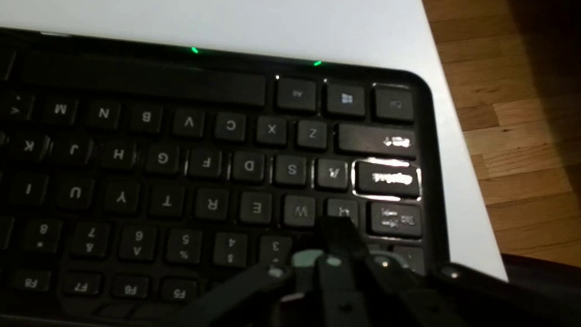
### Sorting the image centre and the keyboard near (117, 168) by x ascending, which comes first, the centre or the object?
The object.

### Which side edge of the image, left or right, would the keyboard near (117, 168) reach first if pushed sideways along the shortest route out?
Left.

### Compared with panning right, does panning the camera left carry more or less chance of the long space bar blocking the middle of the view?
More.

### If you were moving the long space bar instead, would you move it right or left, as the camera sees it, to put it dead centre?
Right.

